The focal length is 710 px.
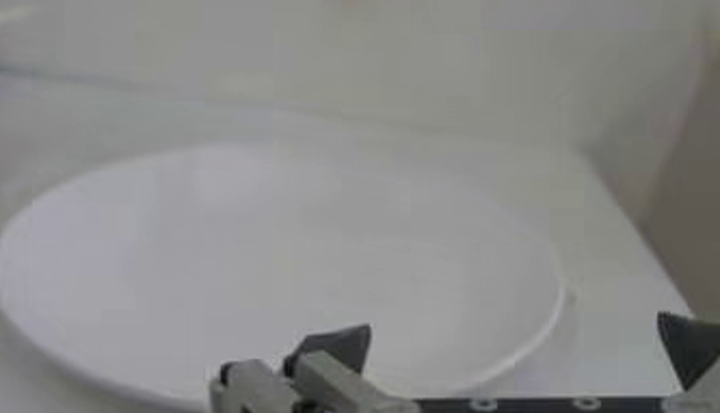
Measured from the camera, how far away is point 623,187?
2.539 ft

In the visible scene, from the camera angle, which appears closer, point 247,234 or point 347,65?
point 247,234

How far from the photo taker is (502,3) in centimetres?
71.1

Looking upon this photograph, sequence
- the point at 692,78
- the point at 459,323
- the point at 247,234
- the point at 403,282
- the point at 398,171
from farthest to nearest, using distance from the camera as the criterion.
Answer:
1. the point at 692,78
2. the point at 398,171
3. the point at 247,234
4. the point at 403,282
5. the point at 459,323

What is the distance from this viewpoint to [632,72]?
0.72 metres

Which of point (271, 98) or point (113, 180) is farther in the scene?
point (271, 98)

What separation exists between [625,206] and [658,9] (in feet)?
0.73

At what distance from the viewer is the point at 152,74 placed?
771mm

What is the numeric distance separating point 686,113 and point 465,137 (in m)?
0.25

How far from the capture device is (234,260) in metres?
0.45

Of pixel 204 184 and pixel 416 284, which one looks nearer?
pixel 416 284

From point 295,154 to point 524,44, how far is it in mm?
297

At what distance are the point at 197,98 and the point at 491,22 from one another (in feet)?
1.03

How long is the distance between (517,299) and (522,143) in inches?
14.67

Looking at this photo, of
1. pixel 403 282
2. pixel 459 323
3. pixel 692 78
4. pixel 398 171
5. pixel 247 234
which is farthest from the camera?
pixel 692 78

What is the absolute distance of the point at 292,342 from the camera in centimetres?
37.7

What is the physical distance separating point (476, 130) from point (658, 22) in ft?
0.74

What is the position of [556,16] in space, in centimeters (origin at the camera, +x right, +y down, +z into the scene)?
(20.4, -19.8, 71.0)

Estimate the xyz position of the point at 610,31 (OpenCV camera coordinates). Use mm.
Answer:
(263, -184, 711)

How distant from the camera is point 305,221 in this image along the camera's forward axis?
0.51 m

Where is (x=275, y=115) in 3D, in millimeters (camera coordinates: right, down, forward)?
(-83, -94, 751)

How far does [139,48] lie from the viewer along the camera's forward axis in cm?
76.2

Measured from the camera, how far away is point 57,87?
757 mm
